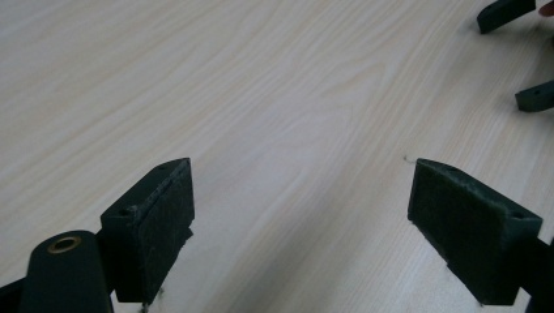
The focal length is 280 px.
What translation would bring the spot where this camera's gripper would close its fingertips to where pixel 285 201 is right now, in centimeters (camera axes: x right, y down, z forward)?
(-0.4, 2.1, 6.8)

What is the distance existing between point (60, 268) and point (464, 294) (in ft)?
0.61

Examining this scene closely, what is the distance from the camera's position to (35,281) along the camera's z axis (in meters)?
0.05

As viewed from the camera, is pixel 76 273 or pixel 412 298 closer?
pixel 76 273

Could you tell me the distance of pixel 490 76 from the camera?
0.24m

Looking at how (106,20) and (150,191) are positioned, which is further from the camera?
(106,20)

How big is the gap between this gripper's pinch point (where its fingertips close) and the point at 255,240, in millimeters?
73

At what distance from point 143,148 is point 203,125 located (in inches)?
1.73

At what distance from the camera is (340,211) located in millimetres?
178

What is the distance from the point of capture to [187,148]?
0.20 meters

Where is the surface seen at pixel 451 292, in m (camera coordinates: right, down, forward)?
(0.097, 0.076, 0.157)

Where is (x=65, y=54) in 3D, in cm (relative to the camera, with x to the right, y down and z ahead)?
(-18.2, -8.9, 24.2)

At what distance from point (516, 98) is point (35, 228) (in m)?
0.34

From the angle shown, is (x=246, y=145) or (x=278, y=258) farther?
(x=246, y=145)

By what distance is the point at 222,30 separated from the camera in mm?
259

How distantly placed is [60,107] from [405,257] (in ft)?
0.86

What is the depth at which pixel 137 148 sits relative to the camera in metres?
0.20

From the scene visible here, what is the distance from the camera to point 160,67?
9.28 inches

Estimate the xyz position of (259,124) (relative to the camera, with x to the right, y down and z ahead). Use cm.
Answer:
(-1.3, -2.4, 20.9)

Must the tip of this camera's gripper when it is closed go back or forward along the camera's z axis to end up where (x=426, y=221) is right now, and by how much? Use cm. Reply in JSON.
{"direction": "back", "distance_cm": 2.5}

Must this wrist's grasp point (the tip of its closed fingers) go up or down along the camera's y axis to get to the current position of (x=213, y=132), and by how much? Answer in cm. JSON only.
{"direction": "up", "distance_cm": 2.5}

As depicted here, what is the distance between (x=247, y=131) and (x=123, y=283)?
148 mm

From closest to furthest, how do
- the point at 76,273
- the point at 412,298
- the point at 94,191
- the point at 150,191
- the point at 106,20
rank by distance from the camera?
the point at 76,273 → the point at 150,191 → the point at 412,298 → the point at 94,191 → the point at 106,20

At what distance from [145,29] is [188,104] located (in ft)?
0.34

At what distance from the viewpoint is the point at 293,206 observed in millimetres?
179

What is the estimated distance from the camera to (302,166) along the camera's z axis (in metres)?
0.19

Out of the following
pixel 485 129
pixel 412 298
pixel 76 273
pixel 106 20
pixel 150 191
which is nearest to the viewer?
pixel 76 273
